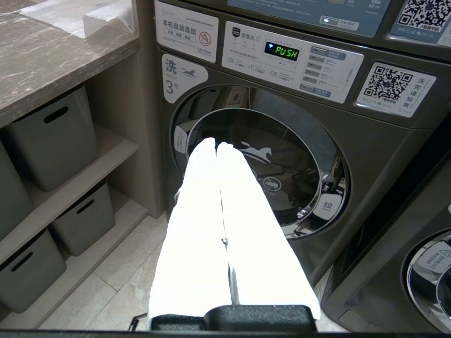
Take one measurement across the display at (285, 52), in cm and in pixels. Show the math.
Real size ≈ 6.7 cm
Edges: (265, 47), (297, 55)
Size in pixels = √((297 − 265)² + (55 − 47)²) = 33 px
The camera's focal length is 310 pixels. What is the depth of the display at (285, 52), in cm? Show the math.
Depth = focal length × real size ÷ size in pixels = 310 × 6.7 ÷ 33 = 62.9 cm
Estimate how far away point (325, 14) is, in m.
0.532
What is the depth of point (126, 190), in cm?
145.5
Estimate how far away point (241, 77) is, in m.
0.706
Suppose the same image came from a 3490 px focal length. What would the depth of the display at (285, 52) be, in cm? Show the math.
Depth = focal length × real size ÷ size in pixels = 3490 × 6.7 ÷ 33 = 708.6 cm
